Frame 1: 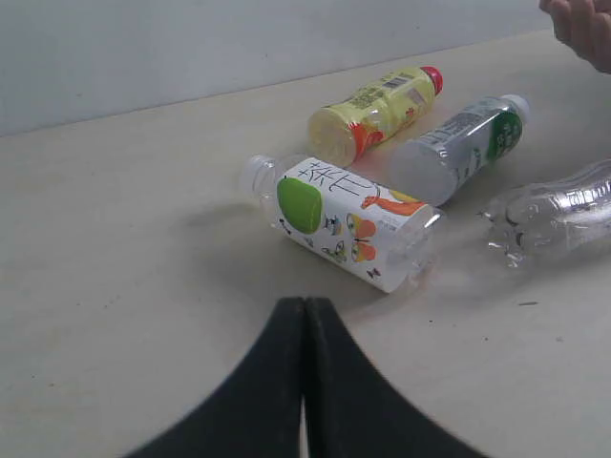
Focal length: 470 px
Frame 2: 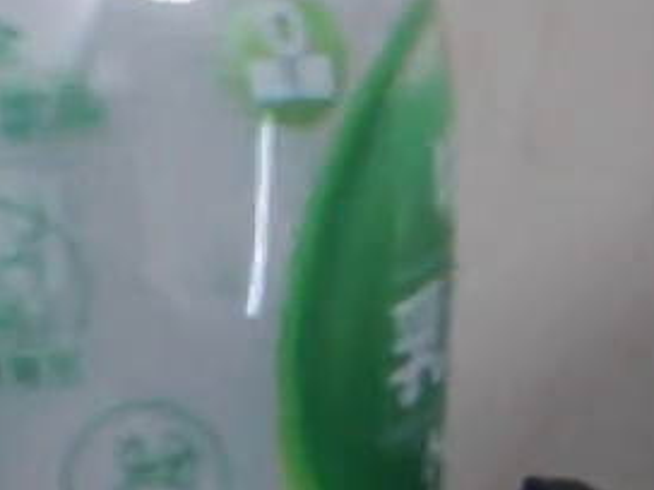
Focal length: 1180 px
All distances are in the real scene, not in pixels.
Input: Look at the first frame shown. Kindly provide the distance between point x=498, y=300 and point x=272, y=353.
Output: approx 11.4 inches
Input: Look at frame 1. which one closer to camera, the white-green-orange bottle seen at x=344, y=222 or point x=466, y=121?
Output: The white-green-orange bottle seen at x=344, y=222 is nearer.
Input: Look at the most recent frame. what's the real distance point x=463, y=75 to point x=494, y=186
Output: 0.5 inches
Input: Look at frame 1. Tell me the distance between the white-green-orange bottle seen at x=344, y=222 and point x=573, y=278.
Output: The distance is about 6.9 inches.
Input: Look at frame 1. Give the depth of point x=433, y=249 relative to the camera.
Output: Looks like 15.0 inches.
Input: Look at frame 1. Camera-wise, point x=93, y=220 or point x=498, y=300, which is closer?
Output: Closer: point x=498, y=300
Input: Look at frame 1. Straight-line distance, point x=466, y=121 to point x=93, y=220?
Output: My estimate is 14.0 inches.
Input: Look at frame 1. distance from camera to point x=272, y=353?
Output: About 3.4 inches from the camera.
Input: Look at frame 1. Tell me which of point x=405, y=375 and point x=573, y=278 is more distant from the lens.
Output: Point x=573, y=278, I'd say.
